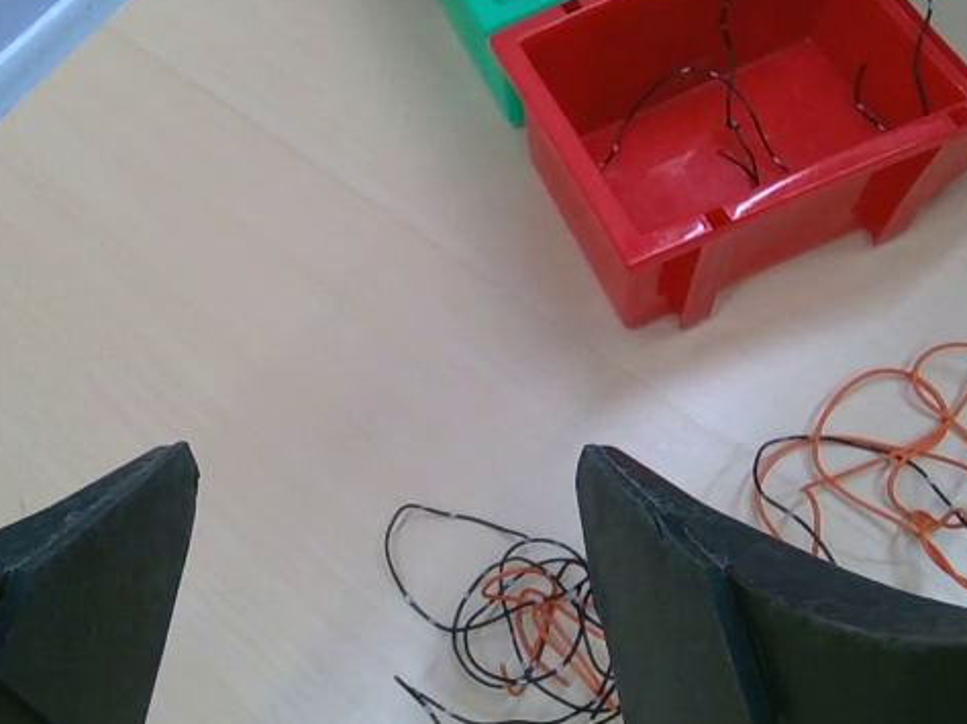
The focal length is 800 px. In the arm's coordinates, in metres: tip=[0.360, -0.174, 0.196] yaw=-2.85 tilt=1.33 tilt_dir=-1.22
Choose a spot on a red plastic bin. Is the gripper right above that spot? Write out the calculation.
Red plastic bin: pixel (843, 96)
Spot straight below the gripper: (500, 603)
Offset right in the picture ≈ 0.168 m
Offset up in the picture ≈ 0.215 m
Picture right, in the arm's axes = (cos(yaw), sin(yaw)) = (cos(-2.85), sin(-2.85)) = (-0.958, -0.287)
Picture up, in the arm's axes = (-sin(yaw), cos(yaw)) = (0.287, -0.958)
Move = offset right * picture right + offset up * picture up = 0.168 * (-0.958, -0.287) + 0.215 * (0.287, -0.958) = (-0.099, -0.254) m
Goal = tip + move = (0.360, -0.174) + (-0.099, -0.254) = (0.261, -0.428) m
Length of the move = sqrt((-0.099)^2 + (-0.254)^2) = 0.273 m
Lined up (within 0.02 m)? 0.273 >= 0.02, so no
